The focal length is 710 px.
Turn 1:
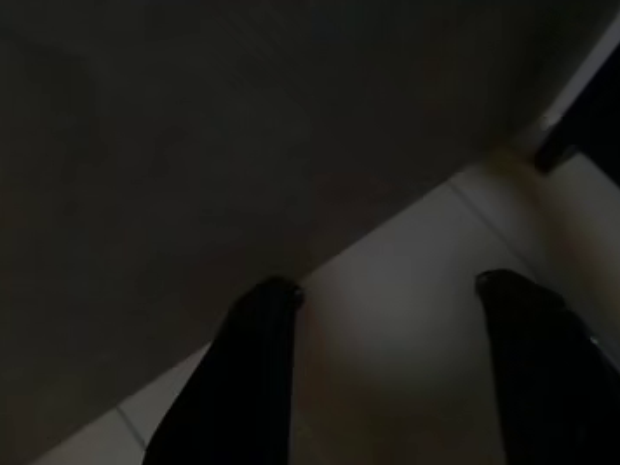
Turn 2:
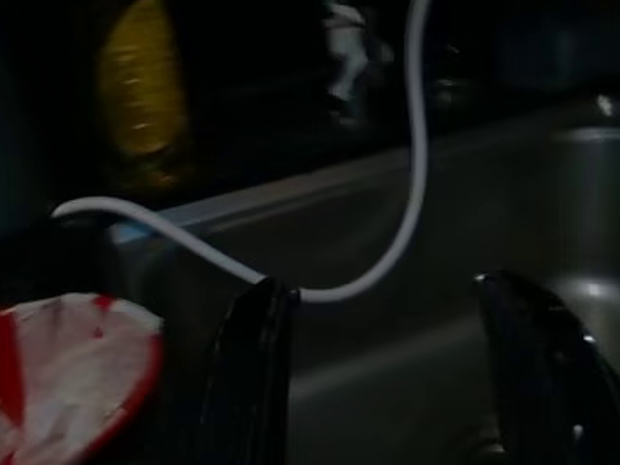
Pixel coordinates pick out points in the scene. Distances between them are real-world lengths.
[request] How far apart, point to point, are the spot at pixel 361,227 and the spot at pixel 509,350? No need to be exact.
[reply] ~551 mm
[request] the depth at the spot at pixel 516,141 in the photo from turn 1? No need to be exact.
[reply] ~958 mm
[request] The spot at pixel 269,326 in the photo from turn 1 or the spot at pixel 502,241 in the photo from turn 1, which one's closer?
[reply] the spot at pixel 269,326 in the photo from turn 1
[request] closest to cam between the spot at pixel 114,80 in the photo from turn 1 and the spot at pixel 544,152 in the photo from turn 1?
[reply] the spot at pixel 114,80 in the photo from turn 1
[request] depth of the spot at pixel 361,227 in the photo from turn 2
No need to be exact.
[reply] ~643 mm
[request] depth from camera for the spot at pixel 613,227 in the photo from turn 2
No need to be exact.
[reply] ~678 mm
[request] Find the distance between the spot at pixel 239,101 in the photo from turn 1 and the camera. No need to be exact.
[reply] ~386 mm
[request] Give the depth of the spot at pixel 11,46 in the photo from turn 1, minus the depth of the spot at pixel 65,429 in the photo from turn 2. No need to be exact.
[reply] -44 mm
